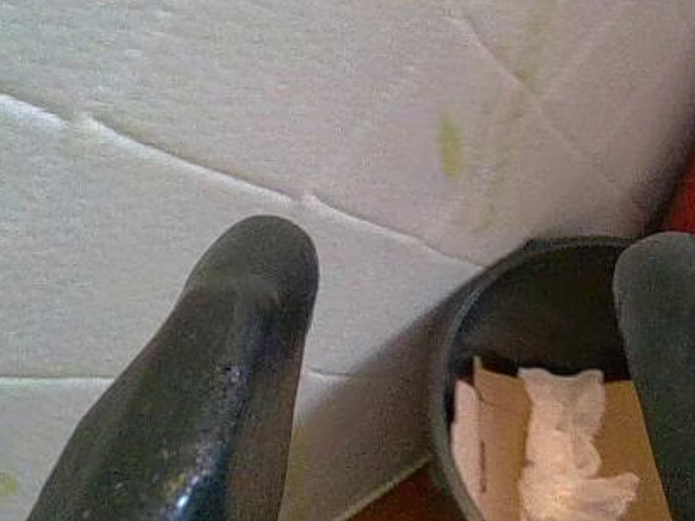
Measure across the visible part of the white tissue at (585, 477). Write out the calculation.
Physical size ≈ 8.5 cm
Endpoints: (522, 477), (636, 477)
Size in pixels = 636 - 522 = 114 px
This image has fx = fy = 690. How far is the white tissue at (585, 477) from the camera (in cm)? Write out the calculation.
Depth = focal length * physical size / size in pixels = 690 * 8.5 / 114 = 51.4 cm
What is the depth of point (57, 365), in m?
0.293
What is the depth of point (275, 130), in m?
0.286
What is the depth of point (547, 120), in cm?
41.4
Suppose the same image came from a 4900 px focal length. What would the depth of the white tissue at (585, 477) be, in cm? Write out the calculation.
Depth = focal length * physical size / size in pixels = 4900 * 8.5 / 114 = 365.4 cm
